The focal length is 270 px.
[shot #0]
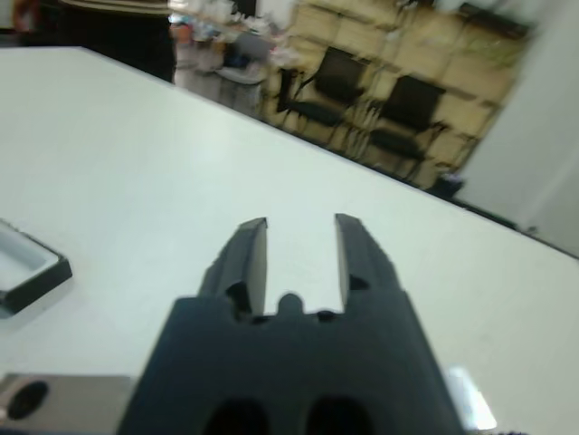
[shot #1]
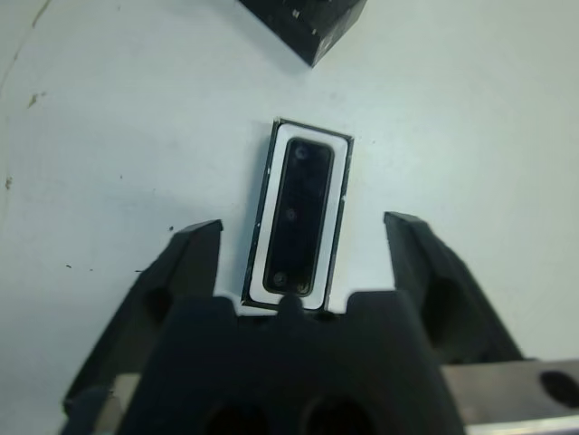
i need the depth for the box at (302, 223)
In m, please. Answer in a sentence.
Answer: Seen from the camera, the box at (302, 223) lies at a depth of 0.15 meters.
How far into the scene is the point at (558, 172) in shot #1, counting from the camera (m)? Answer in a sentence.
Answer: From the lens, the point at (558, 172) in shot #1 is about 0.22 meters away.
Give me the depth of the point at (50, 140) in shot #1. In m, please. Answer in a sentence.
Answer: The point at (50, 140) in shot #1 appears at a camera distance of 0.15 meters.
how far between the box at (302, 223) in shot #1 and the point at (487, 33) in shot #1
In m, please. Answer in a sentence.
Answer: The vector from the box at (302, 223) in shot #1 to the point at (487, 33) in shot #1 has a length of 0.22 meters.
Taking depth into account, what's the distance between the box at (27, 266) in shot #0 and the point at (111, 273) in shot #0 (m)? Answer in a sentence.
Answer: The distance separating the box at (27, 266) in shot #0 and the point at (111, 273) in shot #0 is roughly 0.06 meters.
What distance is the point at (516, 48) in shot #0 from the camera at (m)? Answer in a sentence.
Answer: Seen from the camera, the point at (516, 48) in shot #0 lies at a depth of 2.14 meters.
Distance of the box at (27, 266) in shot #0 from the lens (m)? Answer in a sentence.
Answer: Measured from the camera, the box at (27, 266) in shot #0 is 0.22 meters away.
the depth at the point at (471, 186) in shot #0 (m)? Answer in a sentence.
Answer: From where the picture was taken, the point at (471, 186) in shot #0 is about 2.48 meters away.
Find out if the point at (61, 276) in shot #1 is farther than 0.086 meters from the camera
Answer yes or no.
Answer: Yes
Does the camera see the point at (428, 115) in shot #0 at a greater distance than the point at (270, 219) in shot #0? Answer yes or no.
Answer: Yes
